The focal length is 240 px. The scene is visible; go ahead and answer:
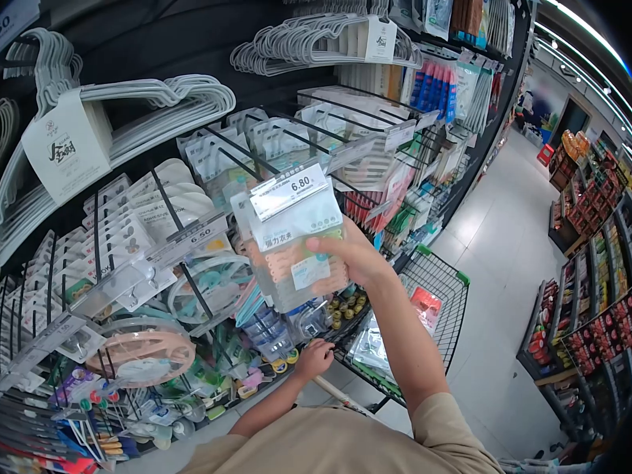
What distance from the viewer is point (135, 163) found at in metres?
0.420

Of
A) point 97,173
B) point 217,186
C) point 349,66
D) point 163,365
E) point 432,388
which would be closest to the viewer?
point 97,173

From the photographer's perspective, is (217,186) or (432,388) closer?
(432,388)

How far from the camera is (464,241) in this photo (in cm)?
233.1

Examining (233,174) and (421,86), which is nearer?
(233,174)

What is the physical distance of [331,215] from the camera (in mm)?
314

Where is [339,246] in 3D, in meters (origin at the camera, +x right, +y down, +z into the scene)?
(0.030, 0.013, 0.314)

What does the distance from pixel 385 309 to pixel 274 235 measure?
206 mm

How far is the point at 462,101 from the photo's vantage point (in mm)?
684

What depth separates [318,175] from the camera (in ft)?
0.978

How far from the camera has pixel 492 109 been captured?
3.230 ft

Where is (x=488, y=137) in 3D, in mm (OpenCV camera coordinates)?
(1247, -711, 1298)

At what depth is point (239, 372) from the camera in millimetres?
894

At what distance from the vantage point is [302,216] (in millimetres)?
303

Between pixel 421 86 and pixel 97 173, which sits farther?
pixel 421 86

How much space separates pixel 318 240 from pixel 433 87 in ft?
2.116

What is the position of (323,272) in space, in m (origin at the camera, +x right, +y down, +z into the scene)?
(0.010, 0.051, 0.343)

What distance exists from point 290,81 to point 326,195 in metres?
0.518

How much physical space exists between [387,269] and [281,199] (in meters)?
0.186

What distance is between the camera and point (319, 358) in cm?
61.9

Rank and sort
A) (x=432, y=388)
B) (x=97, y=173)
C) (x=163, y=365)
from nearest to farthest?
(x=97, y=173) < (x=432, y=388) < (x=163, y=365)

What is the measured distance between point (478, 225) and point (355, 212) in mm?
2369

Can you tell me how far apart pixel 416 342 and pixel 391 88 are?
65.0 centimetres
